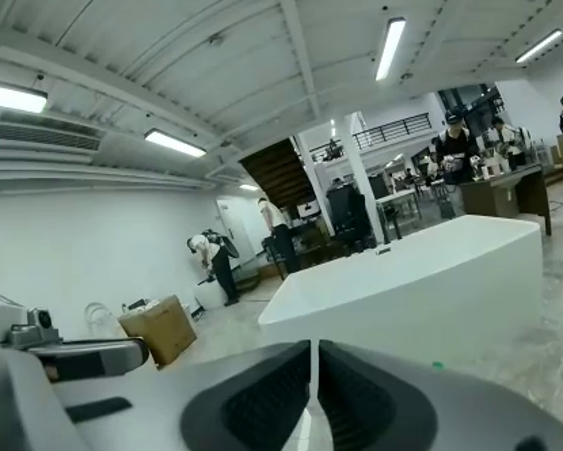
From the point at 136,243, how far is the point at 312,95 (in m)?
3.68

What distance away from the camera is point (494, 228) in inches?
29.85

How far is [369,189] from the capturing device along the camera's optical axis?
3639 mm

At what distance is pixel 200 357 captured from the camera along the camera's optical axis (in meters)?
1.96

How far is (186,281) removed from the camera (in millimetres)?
3779

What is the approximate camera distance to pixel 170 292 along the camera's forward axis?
333.9cm

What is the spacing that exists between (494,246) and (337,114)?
12.892 feet

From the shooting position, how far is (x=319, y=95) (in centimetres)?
336.0

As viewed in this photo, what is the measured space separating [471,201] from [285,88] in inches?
117.49

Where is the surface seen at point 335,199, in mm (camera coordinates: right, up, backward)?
(1123, 564, -4166)

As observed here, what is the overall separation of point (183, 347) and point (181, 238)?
92.15 inches

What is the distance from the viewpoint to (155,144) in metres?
3.02

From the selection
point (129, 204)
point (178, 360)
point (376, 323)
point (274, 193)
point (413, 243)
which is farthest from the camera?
point (274, 193)

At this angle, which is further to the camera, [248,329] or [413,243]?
[248,329]

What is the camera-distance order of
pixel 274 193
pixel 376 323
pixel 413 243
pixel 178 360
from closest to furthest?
pixel 376 323 → pixel 413 243 → pixel 178 360 → pixel 274 193

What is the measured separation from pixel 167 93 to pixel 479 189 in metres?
3.51

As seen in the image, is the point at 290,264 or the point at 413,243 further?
the point at 290,264

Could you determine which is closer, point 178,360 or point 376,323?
point 376,323

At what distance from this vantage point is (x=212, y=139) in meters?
3.41

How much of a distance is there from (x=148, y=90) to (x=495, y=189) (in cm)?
365.7

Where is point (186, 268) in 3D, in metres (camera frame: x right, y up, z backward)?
(-1.902, -0.823, -3.922)

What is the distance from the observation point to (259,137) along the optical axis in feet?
13.74

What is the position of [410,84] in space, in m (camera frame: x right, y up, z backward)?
(2.488, 2.926, -3.232)
